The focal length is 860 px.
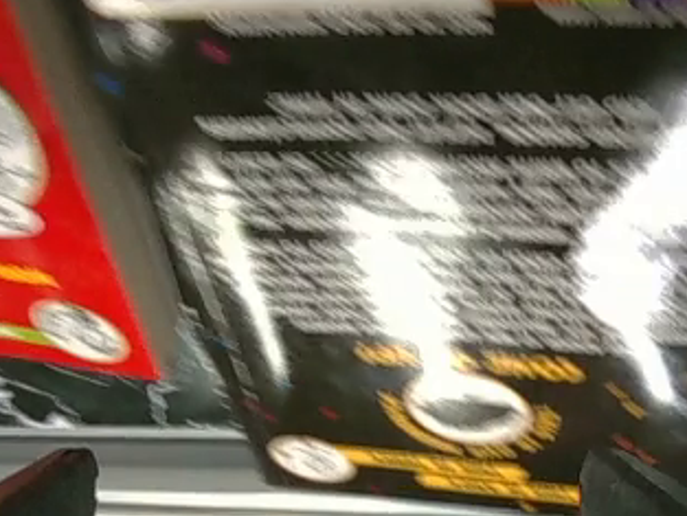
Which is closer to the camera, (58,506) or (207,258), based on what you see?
(58,506)

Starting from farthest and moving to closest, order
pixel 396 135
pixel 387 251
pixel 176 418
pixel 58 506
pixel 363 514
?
pixel 363 514 → pixel 176 418 → pixel 387 251 → pixel 396 135 → pixel 58 506

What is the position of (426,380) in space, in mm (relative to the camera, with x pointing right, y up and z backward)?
(20, -29, -204)

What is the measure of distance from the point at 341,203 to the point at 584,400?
0.257 feet

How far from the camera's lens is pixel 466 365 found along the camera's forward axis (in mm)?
197

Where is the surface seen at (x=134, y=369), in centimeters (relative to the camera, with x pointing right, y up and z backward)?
(-5.4, -2.9, -22.1)

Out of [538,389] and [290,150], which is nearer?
[290,150]

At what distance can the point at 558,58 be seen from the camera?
5.32 inches

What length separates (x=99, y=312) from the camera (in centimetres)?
20.5

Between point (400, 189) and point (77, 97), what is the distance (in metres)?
0.061

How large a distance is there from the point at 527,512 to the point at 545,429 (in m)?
0.046

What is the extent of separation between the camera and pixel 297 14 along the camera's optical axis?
0.139 metres

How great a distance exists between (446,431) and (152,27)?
0.410ft

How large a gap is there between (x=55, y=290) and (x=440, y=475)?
114 millimetres

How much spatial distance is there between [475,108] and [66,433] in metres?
0.209

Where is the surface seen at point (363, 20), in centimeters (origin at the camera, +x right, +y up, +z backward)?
(0.3, 3.6, -13.7)

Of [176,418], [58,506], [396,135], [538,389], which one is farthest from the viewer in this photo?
[176,418]

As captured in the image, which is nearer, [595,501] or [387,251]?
[595,501]

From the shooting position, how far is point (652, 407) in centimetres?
19.5

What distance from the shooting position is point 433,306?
0.184m

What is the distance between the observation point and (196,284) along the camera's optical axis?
0.631ft

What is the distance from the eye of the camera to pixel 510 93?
0.465 feet

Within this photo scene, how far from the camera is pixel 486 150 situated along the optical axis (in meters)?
0.151
